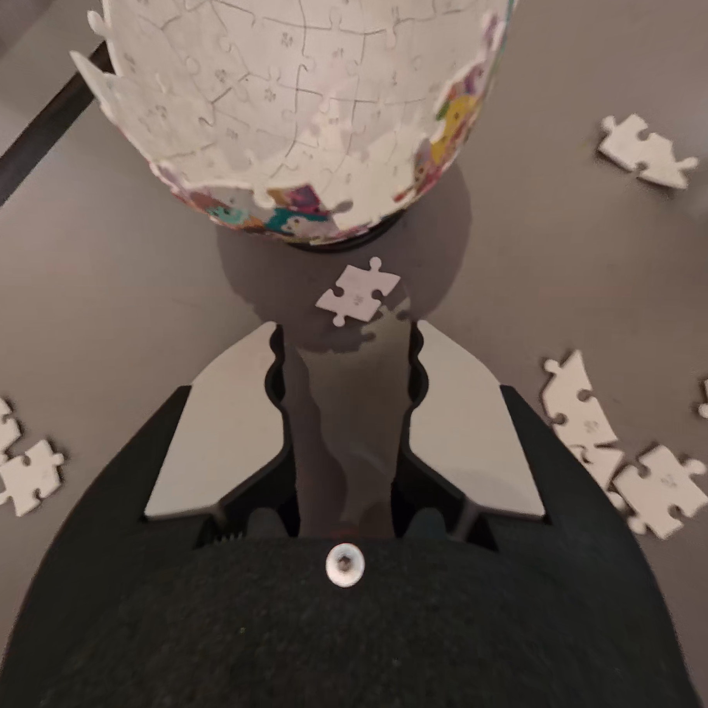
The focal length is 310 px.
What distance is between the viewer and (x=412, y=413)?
82 millimetres

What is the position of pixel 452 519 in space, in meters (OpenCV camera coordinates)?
(0.021, 0.035, 0.067)

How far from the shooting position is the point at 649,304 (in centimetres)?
14.5

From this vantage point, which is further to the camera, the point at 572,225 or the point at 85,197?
the point at 85,197

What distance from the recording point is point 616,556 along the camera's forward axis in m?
0.06

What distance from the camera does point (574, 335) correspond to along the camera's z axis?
147mm

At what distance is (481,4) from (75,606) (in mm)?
182

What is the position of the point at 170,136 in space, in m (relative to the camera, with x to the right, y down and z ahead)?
(-0.069, -0.082, 0.115)

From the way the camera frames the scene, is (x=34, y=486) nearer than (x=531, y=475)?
No

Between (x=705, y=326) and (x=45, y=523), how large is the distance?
330 mm

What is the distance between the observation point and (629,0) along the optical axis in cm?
16.2

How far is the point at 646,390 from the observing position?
0.465ft

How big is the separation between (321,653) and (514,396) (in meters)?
0.07

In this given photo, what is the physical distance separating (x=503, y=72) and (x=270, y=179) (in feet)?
0.45

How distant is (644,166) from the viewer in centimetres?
15.2

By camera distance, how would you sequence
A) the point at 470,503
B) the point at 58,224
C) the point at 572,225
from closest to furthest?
the point at 470,503 → the point at 572,225 → the point at 58,224

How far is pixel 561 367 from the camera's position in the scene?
144 mm

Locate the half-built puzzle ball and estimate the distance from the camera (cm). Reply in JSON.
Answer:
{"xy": [292, 95], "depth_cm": 14.9}
